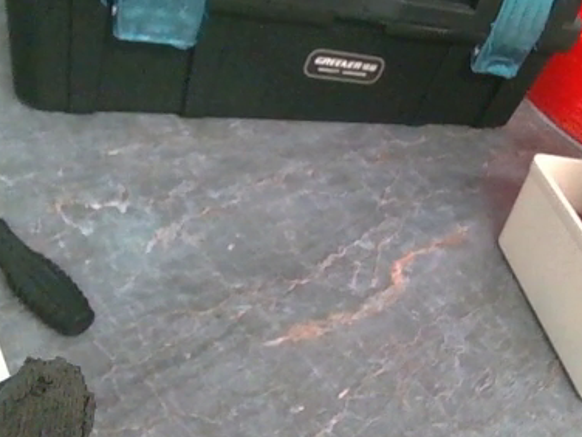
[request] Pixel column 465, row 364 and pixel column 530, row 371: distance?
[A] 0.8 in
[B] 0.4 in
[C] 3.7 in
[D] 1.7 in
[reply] [D]
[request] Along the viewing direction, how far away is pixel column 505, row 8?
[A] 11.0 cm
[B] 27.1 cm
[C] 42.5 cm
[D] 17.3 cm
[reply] [C]
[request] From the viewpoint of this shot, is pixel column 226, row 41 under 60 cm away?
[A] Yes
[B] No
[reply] [A]
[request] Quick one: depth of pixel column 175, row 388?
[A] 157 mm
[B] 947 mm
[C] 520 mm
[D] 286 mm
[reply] [D]
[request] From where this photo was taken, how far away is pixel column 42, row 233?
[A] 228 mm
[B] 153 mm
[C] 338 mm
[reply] [C]
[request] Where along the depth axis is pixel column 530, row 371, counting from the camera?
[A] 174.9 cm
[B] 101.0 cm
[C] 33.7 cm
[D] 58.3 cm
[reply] [C]
